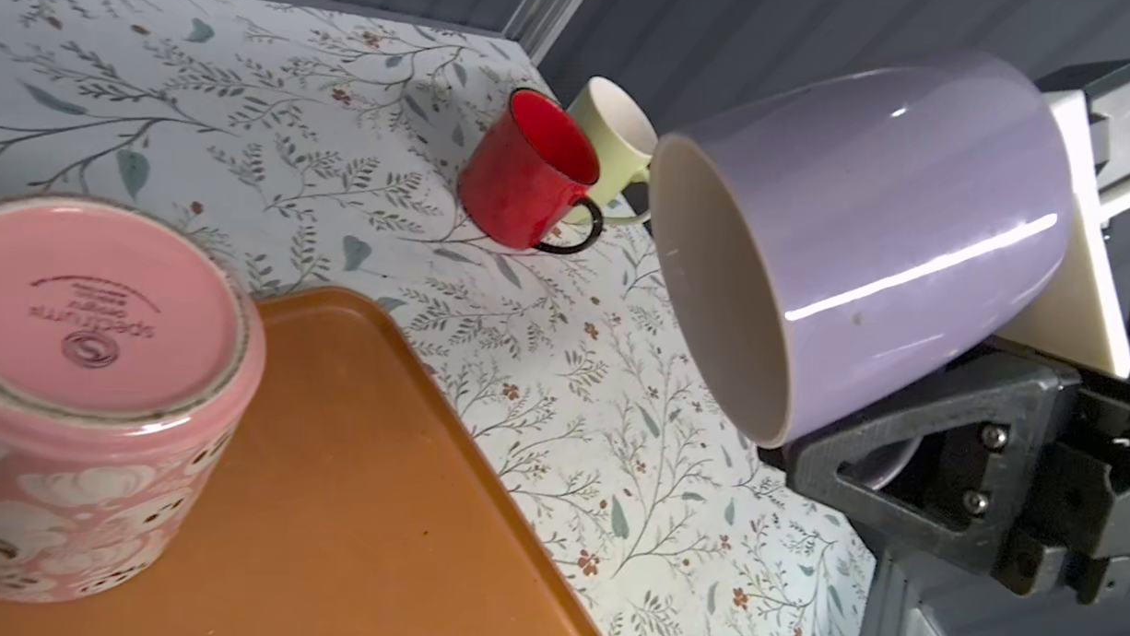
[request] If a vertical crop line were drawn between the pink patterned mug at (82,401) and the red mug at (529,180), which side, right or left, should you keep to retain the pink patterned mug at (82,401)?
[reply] Left.
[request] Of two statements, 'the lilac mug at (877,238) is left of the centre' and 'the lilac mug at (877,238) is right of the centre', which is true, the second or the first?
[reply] The second.
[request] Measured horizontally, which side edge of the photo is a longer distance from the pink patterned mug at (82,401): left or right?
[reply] Right.
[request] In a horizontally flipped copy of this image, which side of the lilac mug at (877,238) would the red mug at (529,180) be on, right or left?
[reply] Right.
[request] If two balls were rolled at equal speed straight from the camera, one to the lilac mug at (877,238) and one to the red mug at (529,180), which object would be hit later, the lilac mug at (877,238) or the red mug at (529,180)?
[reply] The red mug.
